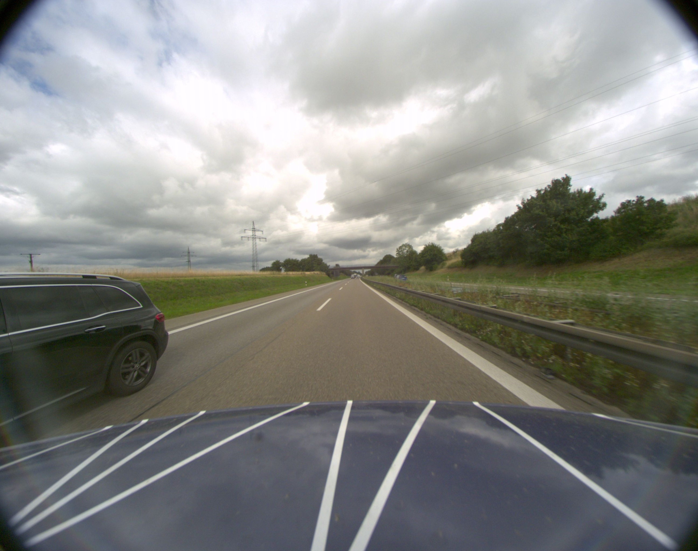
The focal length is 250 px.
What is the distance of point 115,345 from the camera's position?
3.15 meters

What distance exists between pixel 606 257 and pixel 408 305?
20.9 m

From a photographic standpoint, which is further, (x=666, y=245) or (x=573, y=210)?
(x=573, y=210)

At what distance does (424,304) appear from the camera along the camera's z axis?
11.0 metres

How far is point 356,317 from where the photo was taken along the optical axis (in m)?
9.86

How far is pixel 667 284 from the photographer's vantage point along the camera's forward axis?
14.8m

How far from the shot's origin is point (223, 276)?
88.3 feet

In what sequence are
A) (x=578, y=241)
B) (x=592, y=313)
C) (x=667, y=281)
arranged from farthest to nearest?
(x=578, y=241)
(x=667, y=281)
(x=592, y=313)

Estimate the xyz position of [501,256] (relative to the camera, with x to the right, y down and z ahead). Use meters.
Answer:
(21.99, -3.12, 35.59)

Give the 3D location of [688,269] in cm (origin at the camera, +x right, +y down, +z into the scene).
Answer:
(2039, -54, 1477)

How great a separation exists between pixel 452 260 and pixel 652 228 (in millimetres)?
41019

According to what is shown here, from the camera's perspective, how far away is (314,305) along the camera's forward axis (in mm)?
13836

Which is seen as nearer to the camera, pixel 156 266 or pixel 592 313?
pixel 592 313

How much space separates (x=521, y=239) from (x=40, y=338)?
37486 millimetres

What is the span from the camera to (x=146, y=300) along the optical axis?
3.82 meters

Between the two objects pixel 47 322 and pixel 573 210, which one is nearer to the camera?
pixel 47 322

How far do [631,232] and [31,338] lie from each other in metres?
30.7

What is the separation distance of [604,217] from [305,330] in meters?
29.8

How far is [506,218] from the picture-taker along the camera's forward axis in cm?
3215

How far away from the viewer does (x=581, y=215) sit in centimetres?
2261

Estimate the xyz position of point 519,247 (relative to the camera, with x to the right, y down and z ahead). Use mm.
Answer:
(21677, -3962, 31402)

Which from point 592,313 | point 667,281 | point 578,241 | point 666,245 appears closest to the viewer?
point 592,313

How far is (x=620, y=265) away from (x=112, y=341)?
2890 cm
